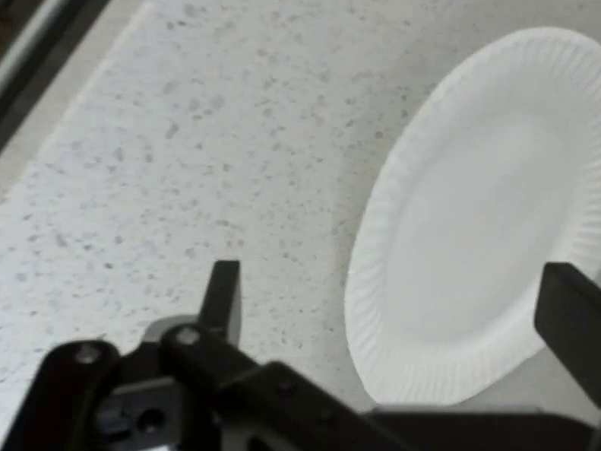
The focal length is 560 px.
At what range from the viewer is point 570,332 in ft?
0.47

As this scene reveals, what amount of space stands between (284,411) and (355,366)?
23.2cm

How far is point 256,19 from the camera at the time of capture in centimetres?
20.1

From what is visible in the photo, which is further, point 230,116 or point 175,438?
point 230,116

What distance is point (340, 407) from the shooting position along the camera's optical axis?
8.8 cm

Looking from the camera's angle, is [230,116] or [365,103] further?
[365,103]

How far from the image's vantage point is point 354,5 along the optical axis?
220 mm

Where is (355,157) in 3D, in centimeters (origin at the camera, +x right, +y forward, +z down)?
(2.5, 25.1, -3.1)

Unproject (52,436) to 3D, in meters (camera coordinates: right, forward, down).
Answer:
(-0.039, 0.086, 0.033)

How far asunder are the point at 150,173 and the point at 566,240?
0.950 ft

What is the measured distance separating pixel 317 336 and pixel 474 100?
0.14 metres

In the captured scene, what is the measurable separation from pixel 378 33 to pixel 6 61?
0.16 m

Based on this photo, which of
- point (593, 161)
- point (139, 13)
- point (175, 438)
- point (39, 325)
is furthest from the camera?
point (593, 161)

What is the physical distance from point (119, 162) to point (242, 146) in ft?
0.16

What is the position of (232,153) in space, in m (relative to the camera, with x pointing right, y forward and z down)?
(-0.027, 0.217, -0.028)

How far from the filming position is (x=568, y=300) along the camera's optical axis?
14.5cm

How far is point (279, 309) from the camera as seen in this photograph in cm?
26.4

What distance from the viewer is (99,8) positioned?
23.3cm

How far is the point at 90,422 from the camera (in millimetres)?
90

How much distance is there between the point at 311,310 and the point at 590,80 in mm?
207

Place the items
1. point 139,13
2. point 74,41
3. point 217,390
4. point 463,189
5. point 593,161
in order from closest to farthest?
point 217,390 < point 139,13 < point 74,41 < point 463,189 < point 593,161

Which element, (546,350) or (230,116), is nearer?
(230,116)

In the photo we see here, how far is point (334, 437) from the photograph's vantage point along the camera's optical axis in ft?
0.26
